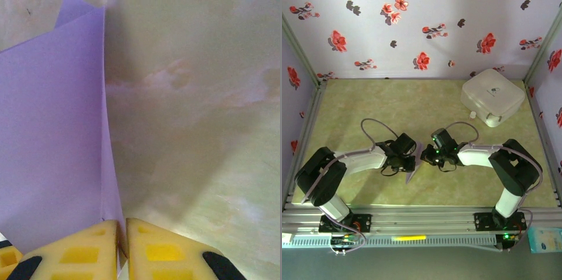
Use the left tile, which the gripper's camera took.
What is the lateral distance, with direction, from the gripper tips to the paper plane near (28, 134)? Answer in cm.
Left: 3.7 cm.

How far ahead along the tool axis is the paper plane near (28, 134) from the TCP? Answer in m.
0.014 m.

